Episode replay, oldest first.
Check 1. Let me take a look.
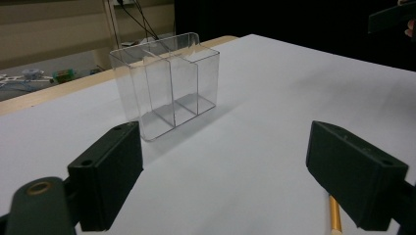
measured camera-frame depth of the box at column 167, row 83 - 24.3 centimeters
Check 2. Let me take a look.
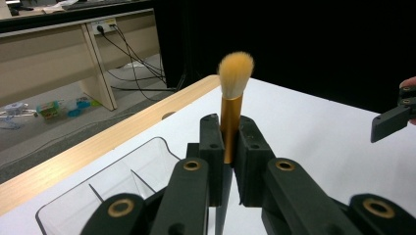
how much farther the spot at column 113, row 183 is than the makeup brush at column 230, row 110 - 12.7 centimeters
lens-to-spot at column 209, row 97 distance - 52.0 centimeters
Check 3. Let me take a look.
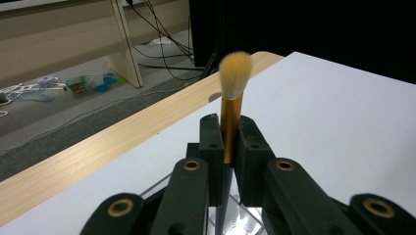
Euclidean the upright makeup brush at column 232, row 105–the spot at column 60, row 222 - 23.8 centimeters
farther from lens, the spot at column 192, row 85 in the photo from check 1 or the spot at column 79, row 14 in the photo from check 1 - the spot at column 79, row 14 in the photo from check 1
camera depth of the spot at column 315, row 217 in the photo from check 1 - 19.1 centimeters
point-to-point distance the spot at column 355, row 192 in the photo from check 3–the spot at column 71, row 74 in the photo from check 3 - 226.3 centimeters
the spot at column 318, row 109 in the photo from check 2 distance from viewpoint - 45.5 centimeters
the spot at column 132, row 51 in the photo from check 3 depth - 151.3 centimeters
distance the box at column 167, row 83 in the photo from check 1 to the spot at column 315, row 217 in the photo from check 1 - 20.0 centimeters
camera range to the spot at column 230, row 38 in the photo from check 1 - 70.4 centimeters
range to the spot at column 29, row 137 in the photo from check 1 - 26.6 centimeters
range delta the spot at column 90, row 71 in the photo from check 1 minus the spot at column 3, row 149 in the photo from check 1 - 165.2 centimeters
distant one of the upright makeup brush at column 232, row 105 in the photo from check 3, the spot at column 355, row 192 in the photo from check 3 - the spot at column 355, row 192 in the photo from check 3
